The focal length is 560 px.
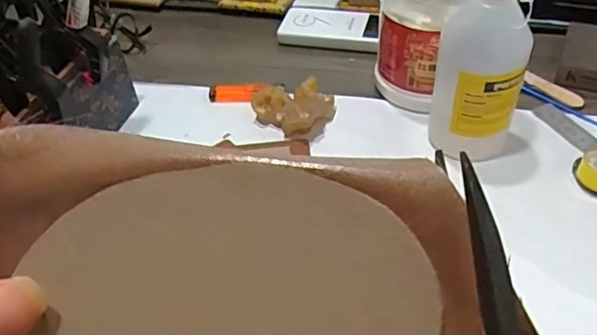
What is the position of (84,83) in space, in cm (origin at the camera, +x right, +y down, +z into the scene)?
(-21.3, -8.4, 55.4)

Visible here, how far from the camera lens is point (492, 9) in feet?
1.548

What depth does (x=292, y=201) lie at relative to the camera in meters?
0.149

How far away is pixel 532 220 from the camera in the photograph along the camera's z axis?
0.493m

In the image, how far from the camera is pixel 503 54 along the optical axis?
48.2 cm

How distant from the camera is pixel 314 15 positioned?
750mm

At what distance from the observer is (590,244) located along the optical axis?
470 millimetres

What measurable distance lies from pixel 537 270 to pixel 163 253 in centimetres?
38.0

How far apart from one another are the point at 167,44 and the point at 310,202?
2.119ft

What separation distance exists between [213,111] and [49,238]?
19.95 inches

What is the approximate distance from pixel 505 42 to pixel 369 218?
39.0cm

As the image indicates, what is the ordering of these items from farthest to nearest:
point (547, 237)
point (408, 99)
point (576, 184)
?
point (408, 99) > point (576, 184) > point (547, 237)

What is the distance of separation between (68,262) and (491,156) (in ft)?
1.551

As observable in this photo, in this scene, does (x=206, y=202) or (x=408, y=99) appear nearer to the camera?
(x=206, y=202)

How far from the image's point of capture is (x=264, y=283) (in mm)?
153

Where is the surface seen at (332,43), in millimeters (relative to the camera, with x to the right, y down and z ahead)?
(44, -158, 711)

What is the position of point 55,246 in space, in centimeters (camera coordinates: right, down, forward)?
(-6.9, 2.2, 15.7)

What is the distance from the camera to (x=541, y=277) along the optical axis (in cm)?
44.7

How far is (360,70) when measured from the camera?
2.296ft

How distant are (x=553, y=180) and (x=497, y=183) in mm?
56

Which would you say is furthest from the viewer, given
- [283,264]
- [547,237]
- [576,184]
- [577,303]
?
[576,184]

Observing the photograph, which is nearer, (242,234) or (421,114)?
(242,234)

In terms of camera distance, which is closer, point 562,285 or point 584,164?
point 562,285
